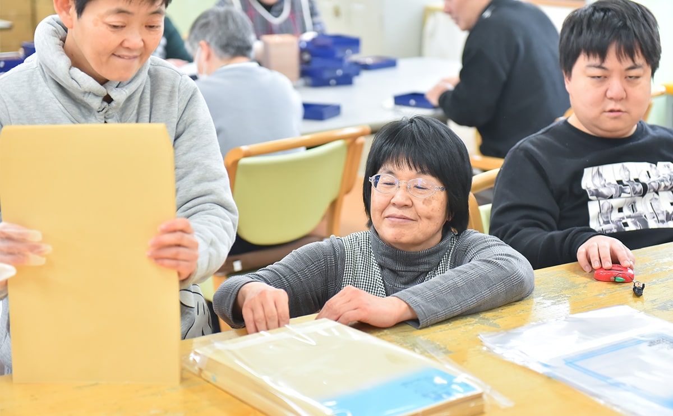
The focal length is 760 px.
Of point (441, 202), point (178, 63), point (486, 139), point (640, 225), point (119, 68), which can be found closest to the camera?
point (119, 68)

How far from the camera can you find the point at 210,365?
3.26ft

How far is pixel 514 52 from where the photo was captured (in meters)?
2.95

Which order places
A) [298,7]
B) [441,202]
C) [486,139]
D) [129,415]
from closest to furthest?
[129,415]
[441,202]
[486,139]
[298,7]

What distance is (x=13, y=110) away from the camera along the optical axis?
118 centimetres

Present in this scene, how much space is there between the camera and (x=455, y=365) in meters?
1.03

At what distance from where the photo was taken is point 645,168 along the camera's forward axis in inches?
70.1

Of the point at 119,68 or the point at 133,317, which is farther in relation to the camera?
the point at 119,68

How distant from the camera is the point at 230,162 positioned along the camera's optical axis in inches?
83.1

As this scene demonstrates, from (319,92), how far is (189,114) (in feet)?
7.78

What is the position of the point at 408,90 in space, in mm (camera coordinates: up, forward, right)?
(568, 3691, 345)

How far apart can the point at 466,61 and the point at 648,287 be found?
180cm

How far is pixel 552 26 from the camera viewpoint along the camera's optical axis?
3.15 metres

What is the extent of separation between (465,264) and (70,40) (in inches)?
29.3

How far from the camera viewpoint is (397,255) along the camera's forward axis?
1.41 metres

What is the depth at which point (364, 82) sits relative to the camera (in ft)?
12.9

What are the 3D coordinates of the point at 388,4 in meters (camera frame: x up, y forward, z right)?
(1.76, 6.61, 0.45)

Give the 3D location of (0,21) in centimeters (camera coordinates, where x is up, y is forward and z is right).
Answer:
(94, 387, -170)

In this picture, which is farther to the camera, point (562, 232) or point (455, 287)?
point (562, 232)

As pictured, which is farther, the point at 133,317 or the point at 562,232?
the point at 562,232

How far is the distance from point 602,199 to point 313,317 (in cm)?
87

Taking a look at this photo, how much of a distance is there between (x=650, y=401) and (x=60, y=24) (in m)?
1.05

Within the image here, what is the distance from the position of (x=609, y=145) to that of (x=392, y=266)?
2.34ft
